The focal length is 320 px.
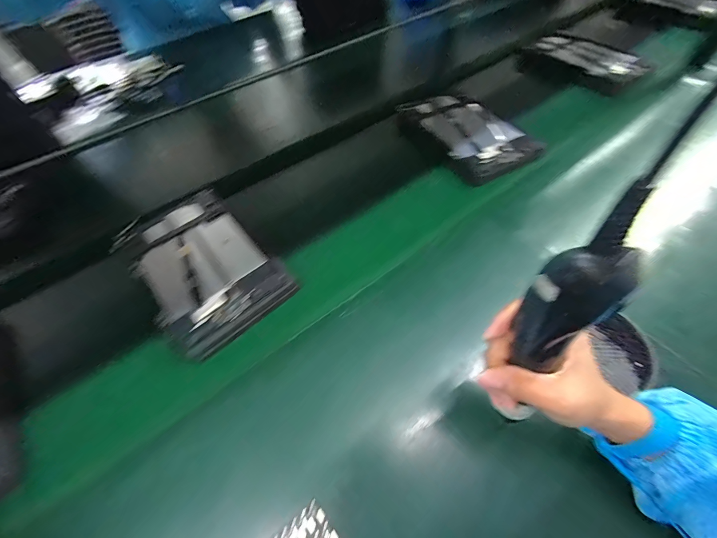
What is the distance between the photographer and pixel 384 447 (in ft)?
1.53

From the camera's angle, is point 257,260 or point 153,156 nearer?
point 257,260

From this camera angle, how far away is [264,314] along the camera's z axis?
0.39m

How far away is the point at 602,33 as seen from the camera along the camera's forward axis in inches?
34.30

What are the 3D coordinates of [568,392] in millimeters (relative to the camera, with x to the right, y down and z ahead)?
(149, 87, 224)

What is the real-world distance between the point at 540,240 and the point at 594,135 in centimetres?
48.1

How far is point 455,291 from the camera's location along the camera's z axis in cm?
48.3

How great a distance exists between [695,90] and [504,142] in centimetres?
46.6

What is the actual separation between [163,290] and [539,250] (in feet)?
1.69

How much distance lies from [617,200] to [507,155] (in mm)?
174

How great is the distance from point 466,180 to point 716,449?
1.328 feet

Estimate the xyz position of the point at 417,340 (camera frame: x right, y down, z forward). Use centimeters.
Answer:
(9.4, 11.4, 50.7)

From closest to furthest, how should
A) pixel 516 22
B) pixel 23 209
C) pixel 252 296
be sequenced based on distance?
pixel 252 296, pixel 23 209, pixel 516 22

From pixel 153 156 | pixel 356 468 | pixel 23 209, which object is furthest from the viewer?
pixel 153 156

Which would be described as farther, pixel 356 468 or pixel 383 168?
pixel 383 168

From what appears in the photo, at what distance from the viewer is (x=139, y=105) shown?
759 mm

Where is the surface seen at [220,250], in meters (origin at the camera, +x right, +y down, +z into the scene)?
(-0.192, -0.025, 0.440)

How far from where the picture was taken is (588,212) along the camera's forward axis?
0.48 meters

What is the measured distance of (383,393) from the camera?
49.6 centimetres

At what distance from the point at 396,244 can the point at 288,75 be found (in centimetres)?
91.7

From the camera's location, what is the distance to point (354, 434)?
1.546 ft

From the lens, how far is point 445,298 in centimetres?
49.0

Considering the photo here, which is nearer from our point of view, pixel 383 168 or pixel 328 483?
pixel 328 483
